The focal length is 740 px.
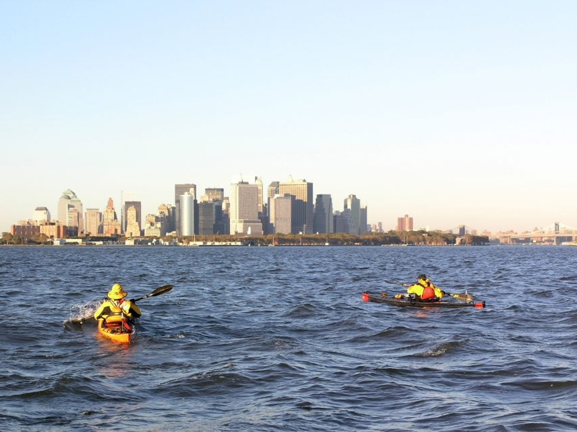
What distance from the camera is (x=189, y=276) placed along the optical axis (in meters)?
70.3

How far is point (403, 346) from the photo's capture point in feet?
80.2

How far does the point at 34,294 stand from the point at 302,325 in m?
22.5

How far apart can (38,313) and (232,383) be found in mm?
18648

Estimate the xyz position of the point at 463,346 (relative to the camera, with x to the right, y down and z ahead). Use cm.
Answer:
(570, 427, 2404)

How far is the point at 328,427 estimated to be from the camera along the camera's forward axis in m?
14.6

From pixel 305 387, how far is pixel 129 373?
16.7 feet

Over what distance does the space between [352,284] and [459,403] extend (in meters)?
40.7

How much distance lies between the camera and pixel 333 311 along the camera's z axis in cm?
3569

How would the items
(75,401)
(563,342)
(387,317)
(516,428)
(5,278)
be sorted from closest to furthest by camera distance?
1. (516,428)
2. (75,401)
3. (563,342)
4. (387,317)
5. (5,278)

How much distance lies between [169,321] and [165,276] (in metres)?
38.8

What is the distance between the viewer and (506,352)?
22.9 meters

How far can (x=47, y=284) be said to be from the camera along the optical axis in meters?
55.2

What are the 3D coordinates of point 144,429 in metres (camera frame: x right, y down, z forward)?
(-2.82, 4.20, 14.46)

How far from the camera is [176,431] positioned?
14301 mm

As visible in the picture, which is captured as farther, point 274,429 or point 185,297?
point 185,297

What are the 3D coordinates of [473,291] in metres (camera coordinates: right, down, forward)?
(12.37, 5.07, 49.37)

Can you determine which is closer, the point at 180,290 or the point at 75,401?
the point at 75,401

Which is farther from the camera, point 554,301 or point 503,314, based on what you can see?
point 554,301

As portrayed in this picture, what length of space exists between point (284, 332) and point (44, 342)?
8.63m

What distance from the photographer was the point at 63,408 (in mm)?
16381

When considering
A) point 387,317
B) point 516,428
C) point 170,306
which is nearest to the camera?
point 516,428

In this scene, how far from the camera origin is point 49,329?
95.0ft
